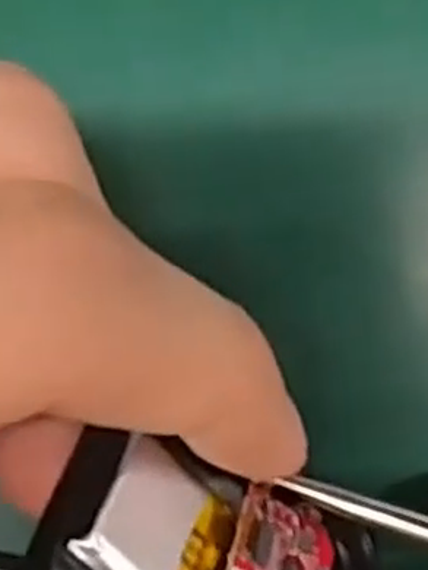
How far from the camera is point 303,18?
0.921ft

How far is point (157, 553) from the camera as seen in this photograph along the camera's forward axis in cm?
11.1

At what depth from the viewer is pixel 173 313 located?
0.089 meters

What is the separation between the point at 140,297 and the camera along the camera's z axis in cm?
8.4
